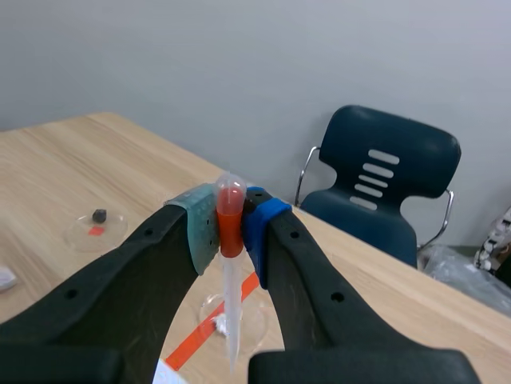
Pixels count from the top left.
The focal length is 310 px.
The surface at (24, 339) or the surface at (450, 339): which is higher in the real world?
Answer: the surface at (24, 339)
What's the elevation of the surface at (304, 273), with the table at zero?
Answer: 0.33 m
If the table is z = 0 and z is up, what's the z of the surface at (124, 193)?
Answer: 0.00 m
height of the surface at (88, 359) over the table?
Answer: 0.33 m
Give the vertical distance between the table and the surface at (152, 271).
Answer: 0.31 m
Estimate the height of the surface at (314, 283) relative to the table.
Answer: 0.33 m
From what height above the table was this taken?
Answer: 0.38 m
